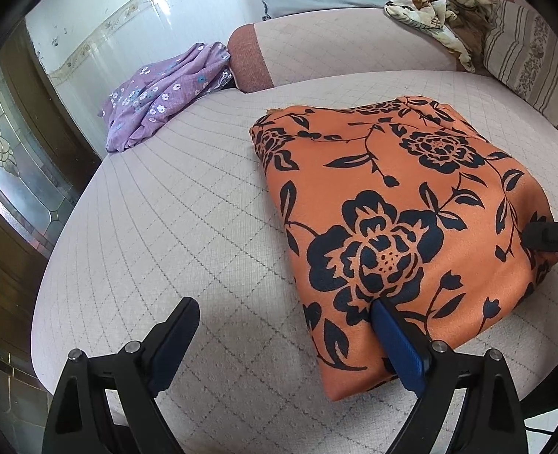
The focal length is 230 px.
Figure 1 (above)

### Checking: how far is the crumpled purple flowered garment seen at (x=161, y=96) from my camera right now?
Around 0.480m.

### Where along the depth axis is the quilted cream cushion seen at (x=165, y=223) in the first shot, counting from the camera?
It's about 0.251m away.

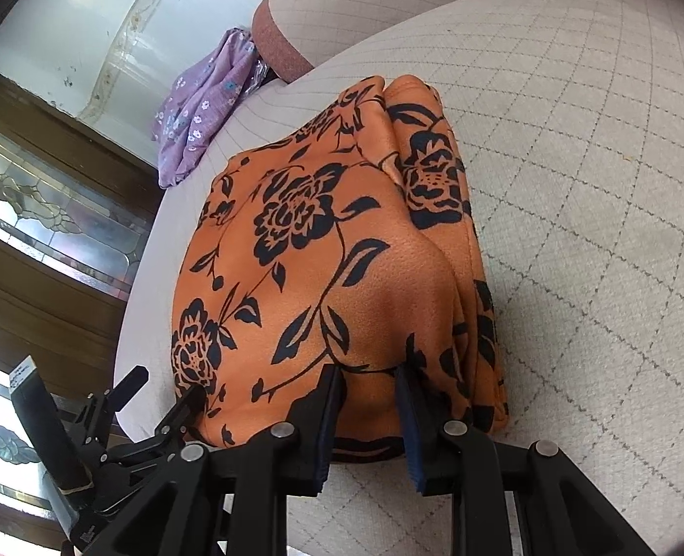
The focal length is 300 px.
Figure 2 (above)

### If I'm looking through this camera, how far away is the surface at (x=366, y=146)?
Looks like 0.159m.

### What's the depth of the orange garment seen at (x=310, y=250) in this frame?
That's 0.147m.

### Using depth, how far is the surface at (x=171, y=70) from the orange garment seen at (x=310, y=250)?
About 1.103m apart.

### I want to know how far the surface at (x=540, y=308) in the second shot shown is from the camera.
Roughly 0.114m.

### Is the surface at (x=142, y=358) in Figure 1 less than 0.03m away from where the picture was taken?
no

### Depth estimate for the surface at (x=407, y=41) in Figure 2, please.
Somewhere near 0.315m.

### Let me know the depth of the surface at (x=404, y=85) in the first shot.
That's 0.365m.

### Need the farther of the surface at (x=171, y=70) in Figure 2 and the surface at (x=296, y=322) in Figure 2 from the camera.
It's the surface at (x=171, y=70) in Figure 2.

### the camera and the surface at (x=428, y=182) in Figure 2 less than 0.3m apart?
yes

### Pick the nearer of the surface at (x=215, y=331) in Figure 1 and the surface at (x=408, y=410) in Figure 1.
The nearer one is the surface at (x=408, y=410) in Figure 1.

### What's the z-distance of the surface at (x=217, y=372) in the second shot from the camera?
Approximately 0.170m.

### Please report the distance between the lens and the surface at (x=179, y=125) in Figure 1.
Its depth is about 0.480m.

